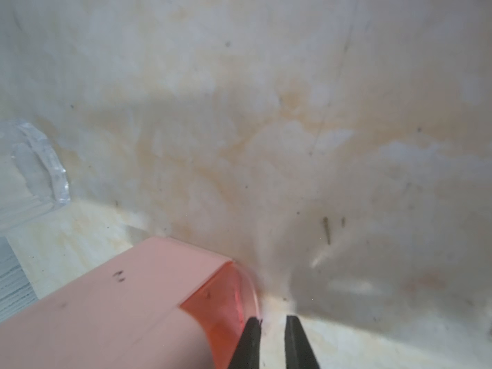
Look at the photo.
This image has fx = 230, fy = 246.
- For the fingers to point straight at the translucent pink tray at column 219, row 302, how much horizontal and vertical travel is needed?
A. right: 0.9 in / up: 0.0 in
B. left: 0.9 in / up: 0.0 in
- B
